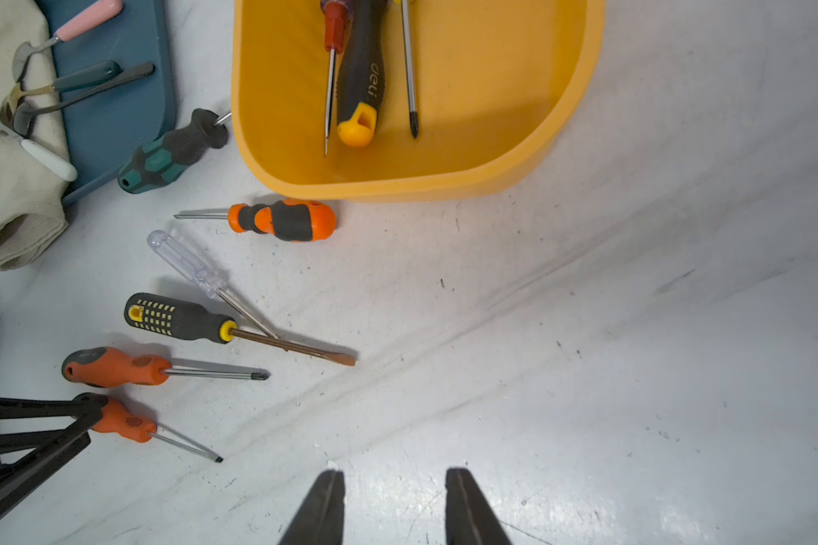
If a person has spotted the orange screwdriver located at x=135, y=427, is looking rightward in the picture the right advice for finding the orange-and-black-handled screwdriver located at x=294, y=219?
yes
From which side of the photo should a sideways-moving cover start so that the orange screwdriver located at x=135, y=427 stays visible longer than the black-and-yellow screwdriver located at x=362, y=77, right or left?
right
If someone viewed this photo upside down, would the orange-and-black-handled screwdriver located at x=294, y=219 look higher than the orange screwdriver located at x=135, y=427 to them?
no
